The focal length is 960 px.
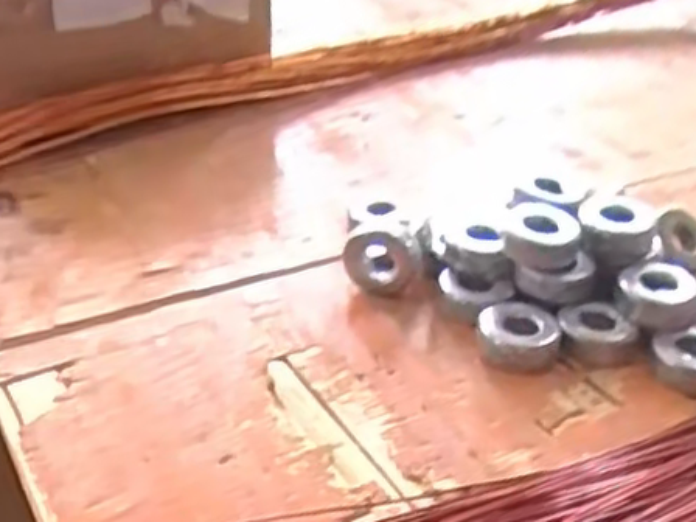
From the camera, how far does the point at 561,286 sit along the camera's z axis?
63.1 cm

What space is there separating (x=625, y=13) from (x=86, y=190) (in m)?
0.727

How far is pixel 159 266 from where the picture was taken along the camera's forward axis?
704 millimetres

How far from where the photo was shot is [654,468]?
20.45 inches

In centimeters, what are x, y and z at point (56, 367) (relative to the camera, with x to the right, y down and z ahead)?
(-18.0, 6.6, 60.1)

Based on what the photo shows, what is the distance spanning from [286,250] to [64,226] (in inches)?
6.87

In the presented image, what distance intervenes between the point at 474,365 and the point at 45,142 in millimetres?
442

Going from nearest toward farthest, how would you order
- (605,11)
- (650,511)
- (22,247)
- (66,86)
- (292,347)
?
(650,511) < (292,347) < (22,247) < (66,86) < (605,11)

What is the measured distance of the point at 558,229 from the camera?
2.089ft

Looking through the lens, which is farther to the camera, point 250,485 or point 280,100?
point 280,100

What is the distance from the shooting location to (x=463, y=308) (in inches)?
25.46

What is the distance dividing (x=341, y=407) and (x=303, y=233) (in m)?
0.206

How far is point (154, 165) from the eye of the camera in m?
0.846

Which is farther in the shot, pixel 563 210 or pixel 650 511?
pixel 563 210

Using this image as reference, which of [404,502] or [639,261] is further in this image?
[639,261]

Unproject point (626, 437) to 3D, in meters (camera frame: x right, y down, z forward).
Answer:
(0.161, 0.102, 0.552)

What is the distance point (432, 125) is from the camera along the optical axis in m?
0.930

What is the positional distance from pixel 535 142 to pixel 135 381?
47.9 centimetres

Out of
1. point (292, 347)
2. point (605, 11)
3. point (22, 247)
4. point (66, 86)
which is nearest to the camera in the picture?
point (292, 347)

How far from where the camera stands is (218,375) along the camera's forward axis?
0.596 metres

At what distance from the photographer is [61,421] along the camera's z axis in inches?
22.15

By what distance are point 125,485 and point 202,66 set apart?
1.662ft

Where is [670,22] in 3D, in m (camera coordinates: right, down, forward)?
(0.403, -0.298, 1.193)
